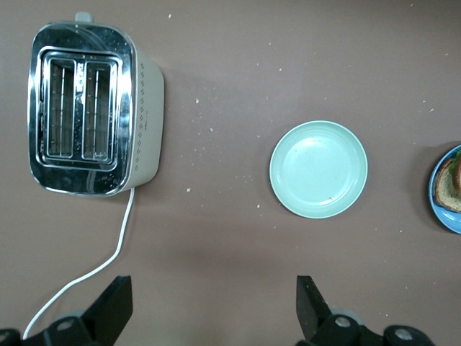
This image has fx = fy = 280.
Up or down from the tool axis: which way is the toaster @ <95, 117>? up
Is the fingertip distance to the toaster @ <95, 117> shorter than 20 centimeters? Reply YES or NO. NO
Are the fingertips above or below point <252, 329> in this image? above
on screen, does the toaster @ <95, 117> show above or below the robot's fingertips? above
